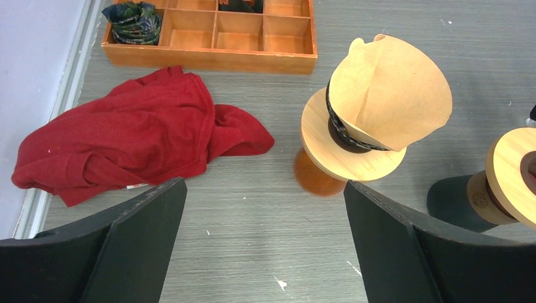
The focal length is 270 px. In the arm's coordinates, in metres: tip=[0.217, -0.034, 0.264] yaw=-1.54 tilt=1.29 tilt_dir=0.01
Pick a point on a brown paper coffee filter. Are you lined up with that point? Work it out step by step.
Brown paper coffee filter: at (389, 89)
Where the gripper would land if lowered vertically: (250, 240)
Error right in the picture ≈ 0.129 m
Error up in the picture ≈ 0.123 m
Picture right, in the arm's axes = (cos(yaw), sin(yaw)) = (cos(-1.54), sin(-1.54)) = (0.031, -1.000)
Picture up, in the arm's axes = (-sin(yaw), cos(yaw)) = (1.000, 0.031)
Move = error right * picture right + error up * picture up = 0.129 * (0.031, -1.000) + 0.123 * (1.000, 0.031) = (0.127, -0.125) m
Goal = tip + move = (0.217, -0.034) + (0.127, -0.125) = (0.344, -0.159) m
Length of the move = sqrt(0.127^2 + (-0.125)^2) = 0.178 m
Lined up (within 0.02 m)? 0.178 >= 0.02, so no
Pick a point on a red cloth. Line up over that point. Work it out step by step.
Red cloth: at (144, 136)
Where the gripper would land if lowered vertically: (250, 240)
Error right in the picture ≈ -0.149 m
Error up in the picture ≈ 0.127 m
Picture right, in the arm's axes = (cos(yaw), sin(yaw)) = (cos(-1.54), sin(-1.54)) = (0.031, -1.000)
Picture up, in the arm's axes = (-sin(yaw), cos(yaw)) = (1.000, 0.031)
Move = error right * picture right + error up * picture up = -0.149 * (0.031, -1.000) + 0.127 * (1.000, 0.031) = (0.122, 0.153) m
Goal = tip + move = (0.217, -0.034) + (0.122, 0.153) = (0.339, 0.119) m
Length of the move = sqrt(0.122^2 + 0.153^2) = 0.196 m
Already lined up (within 0.02 m)? 0.196 >= 0.02, so no
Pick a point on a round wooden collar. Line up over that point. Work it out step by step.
Round wooden collar: at (511, 158)
Where the gripper would land if lowered vertically: (250, 240)
Error right in the picture ≈ 0.281 m
Error up in the picture ≈ 0.073 m
Picture right, in the arm's axes = (cos(yaw), sin(yaw)) = (cos(-1.54), sin(-1.54)) = (0.031, -1.000)
Picture up, in the arm's axes = (-sin(yaw), cos(yaw)) = (1.000, 0.031)
Move = error right * picture right + error up * picture up = 0.281 * (0.031, -1.000) + 0.073 * (1.000, 0.031) = (0.082, -0.279) m
Goal = tip + move = (0.217, -0.034) + (0.082, -0.279) = (0.299, -0.313) m
Length of the move = sqrt(0.082^2 + (-0.279)^2) = 0.291 m
Already lined up (within 0.02 m)? 0.291 >= 0.02, so no
